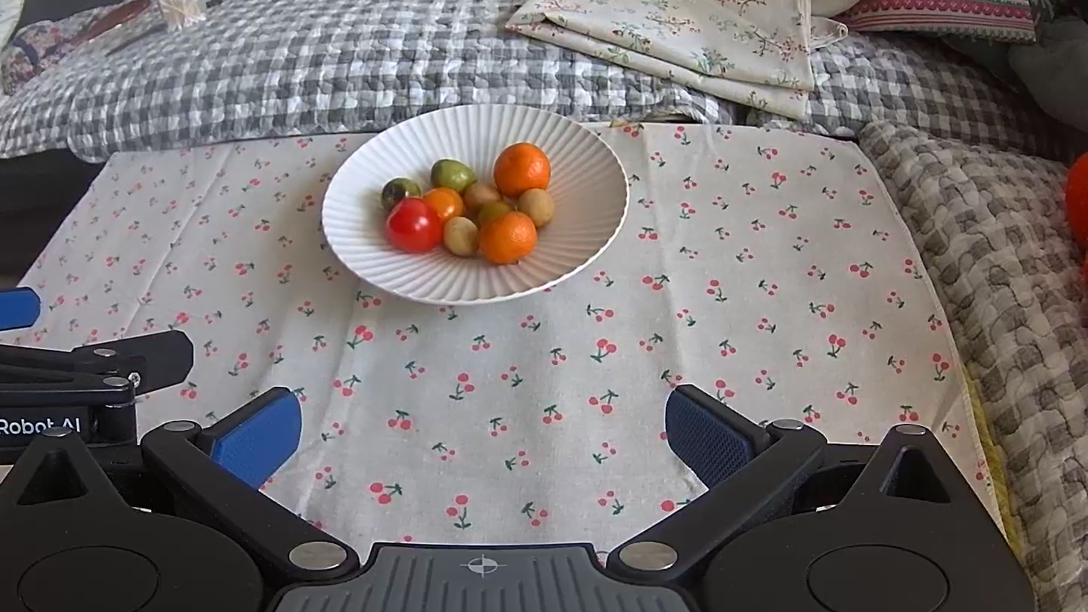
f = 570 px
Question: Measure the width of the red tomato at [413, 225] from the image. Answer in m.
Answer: About 0.038 m across.

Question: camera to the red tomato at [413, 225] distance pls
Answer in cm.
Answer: It's 37.1 cm away.

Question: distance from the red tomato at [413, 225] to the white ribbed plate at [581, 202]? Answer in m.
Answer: roughly 0.120 m

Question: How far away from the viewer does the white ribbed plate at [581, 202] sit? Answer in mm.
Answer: Estimated at 397 mm.

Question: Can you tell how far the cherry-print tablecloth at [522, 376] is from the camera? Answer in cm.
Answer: The camera is 33.0 cm from the cherry-print tablecloth at [522, 376].

